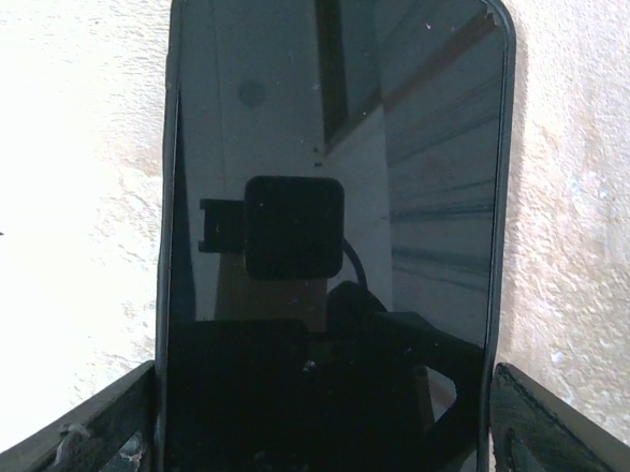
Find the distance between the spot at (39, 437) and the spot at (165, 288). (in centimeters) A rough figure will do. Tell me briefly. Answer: Just about 4 cm.
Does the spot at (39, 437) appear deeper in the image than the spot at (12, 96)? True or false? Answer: False
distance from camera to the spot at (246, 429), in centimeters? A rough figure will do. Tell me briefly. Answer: The camera is 9 cm from the spot at (246, 429).
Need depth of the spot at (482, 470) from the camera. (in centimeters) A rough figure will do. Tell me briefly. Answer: I'd say 10 cm.
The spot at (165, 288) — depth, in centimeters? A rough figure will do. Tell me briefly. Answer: 10 cm.
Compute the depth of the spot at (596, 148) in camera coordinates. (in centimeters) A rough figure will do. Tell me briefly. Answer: 10 cm or so.
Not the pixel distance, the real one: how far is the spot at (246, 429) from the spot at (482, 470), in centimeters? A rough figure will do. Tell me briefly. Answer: It's about 6 cm.
